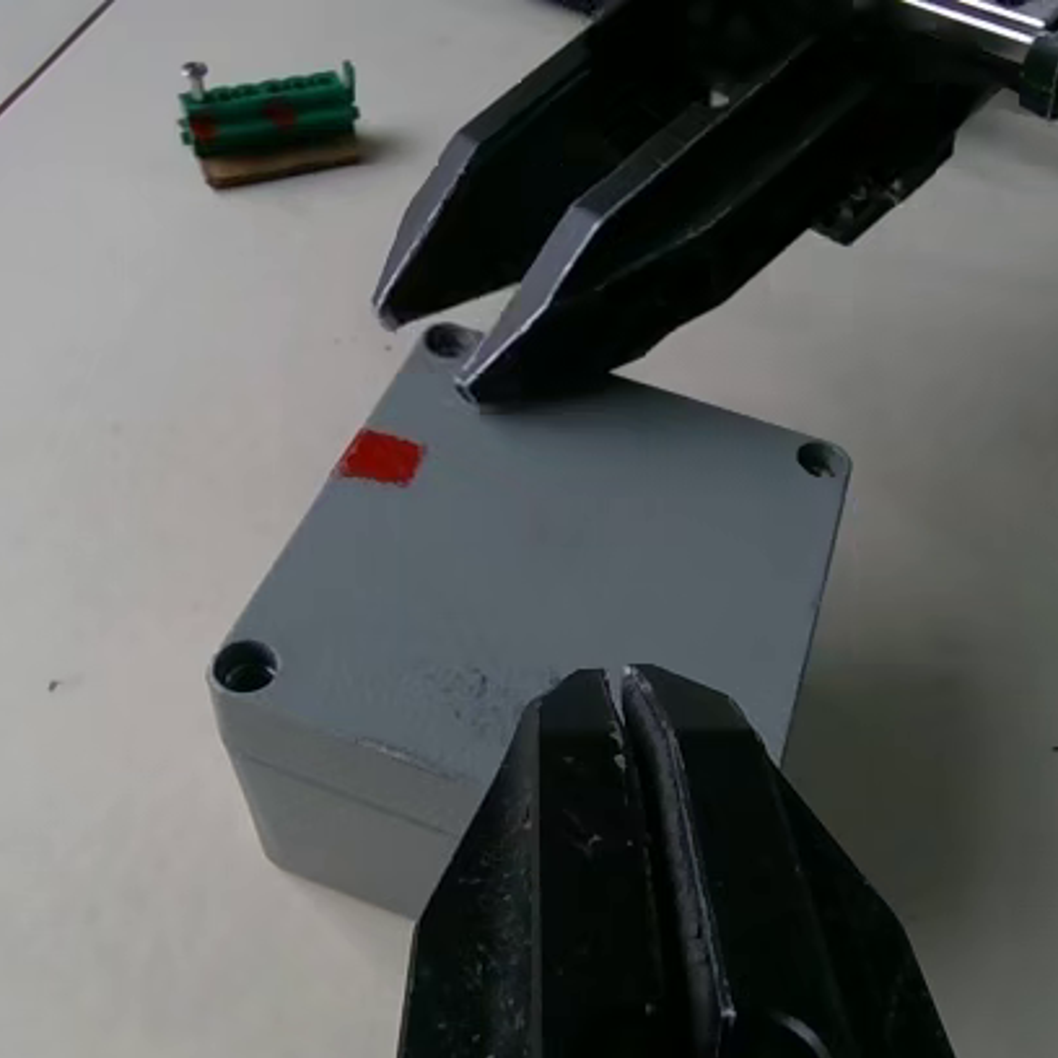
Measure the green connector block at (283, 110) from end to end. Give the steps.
Actual size ≈ 4.7 cm
Edges: (179, 130), (353, 98)
Size in pixels = √((353 − 179)² + (130 − 98)²) = 177 px
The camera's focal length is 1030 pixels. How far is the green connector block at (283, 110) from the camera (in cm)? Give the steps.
Depth = focal length × actual size / size in pixels = 1030 × 4.7 / 177 = 27.4 cm
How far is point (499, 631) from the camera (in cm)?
13.5
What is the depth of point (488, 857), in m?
0.07
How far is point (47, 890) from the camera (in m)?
0.17
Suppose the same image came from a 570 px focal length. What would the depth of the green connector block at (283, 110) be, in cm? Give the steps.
Depth = focal length × actual size / size in pixels = 570 × 4.7 / 177 = 15.1 cm
